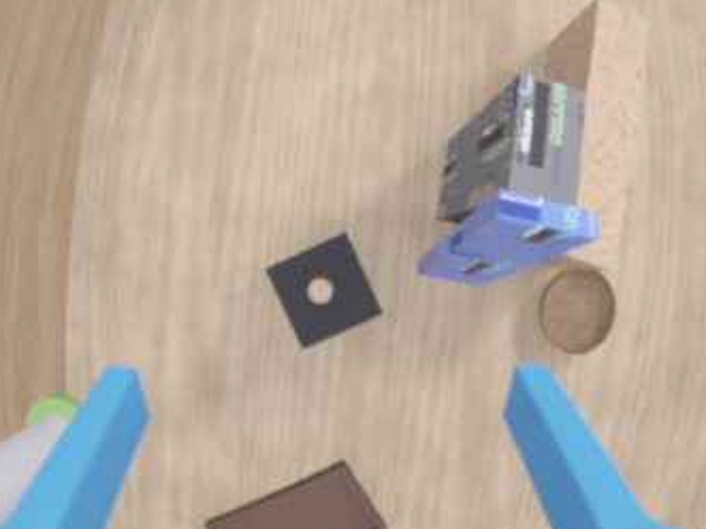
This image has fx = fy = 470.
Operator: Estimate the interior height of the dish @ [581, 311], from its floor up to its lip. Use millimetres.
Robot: 17
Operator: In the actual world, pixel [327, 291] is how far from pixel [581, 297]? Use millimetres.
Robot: 254
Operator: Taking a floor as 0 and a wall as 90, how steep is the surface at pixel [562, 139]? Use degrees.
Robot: 0
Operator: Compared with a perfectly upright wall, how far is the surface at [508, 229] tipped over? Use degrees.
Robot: 13
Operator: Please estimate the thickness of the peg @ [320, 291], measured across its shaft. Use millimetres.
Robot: 18
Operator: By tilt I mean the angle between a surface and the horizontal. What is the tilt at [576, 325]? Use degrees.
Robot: 0
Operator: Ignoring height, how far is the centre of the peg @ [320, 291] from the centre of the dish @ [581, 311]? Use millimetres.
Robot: 242
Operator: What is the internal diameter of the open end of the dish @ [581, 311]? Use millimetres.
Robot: 82
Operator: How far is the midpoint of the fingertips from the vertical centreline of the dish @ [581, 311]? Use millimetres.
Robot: 234
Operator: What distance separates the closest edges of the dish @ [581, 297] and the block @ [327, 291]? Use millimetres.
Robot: 148
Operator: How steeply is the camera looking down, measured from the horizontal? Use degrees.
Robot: 87
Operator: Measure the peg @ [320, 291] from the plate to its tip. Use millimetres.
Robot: 38
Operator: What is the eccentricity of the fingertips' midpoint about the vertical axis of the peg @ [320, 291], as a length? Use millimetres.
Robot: 8
